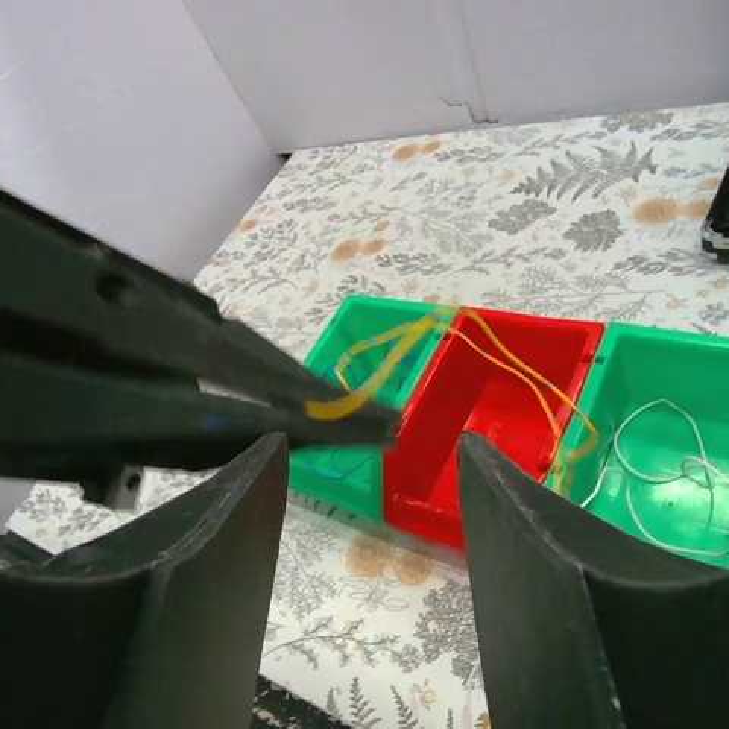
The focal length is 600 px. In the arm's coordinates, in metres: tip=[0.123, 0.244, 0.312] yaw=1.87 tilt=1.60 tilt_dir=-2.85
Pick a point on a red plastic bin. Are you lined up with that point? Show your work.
Red plastic bin: pixel (462, 394)
Spot straight below the gripper: (574, 709)
Gap right in the picture ≈ -0.042 m
Gap up in the picture ≈ 0.242 m
Picture right, in the arm's axes = (cos(yaw), sin(yaw)) = (cos(1.87), sin(1.87)) = (-0.295, 0.956)
Picture up, in the arm's axes = (-sin(yaw), cos(yaw)) = (-0.956, -0.295)
Move = gap right * picture right + gap up * picture up = -0.042 * (-0.295, 0.956) + 0.242 * (-0.956, -0.295) = (-0.219, -0.112) m
Target = tip + move = (0.123, 0.244) + (-0.219, -0.112) = (-0.096, 0.132) m
Length of the move = sqrt((-0.219)^2 + (-0.112)^2) = 0.246 m
Lined up (within 0.02 m)? 0.246 >= 0.02, so no
